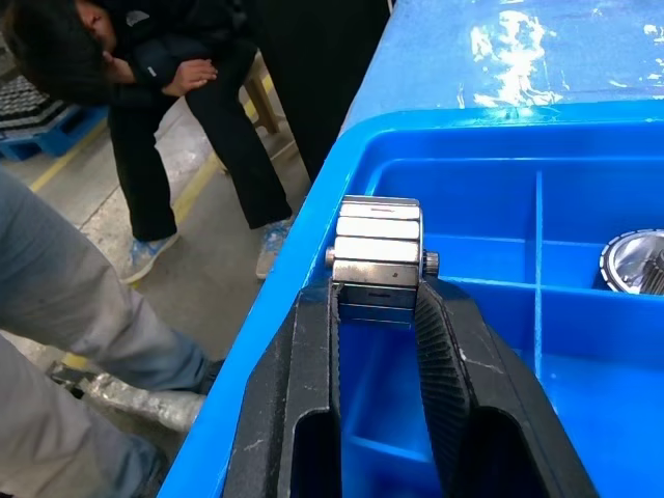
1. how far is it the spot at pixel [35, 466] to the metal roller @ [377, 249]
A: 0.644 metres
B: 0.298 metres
A
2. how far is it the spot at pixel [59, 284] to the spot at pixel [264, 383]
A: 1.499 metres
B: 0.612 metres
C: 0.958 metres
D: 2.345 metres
B
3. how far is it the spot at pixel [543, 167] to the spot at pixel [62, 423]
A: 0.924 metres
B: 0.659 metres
B
